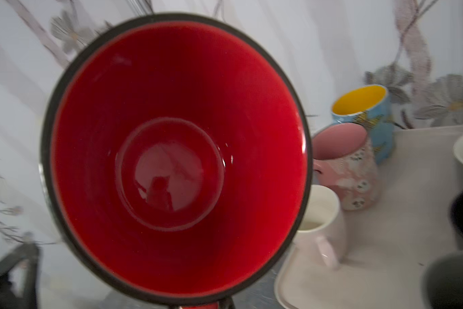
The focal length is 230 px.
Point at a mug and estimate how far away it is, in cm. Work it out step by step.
Pixel: (344, 158)
Opposite edges: (335, 124), (354, 209)
Size in the image = √((354 − 335)² + (209 − 124)²) = 87 px
Real size ≈ 13.6 cm
Depth = focal length × real size ÷ size in the image = 230 × 13.6 ÷ 87 = 36.0 cm
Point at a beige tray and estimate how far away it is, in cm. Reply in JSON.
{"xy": [361, 302], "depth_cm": 30.0}
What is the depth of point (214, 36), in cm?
9.1
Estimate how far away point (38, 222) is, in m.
0.570
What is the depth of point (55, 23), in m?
0.561
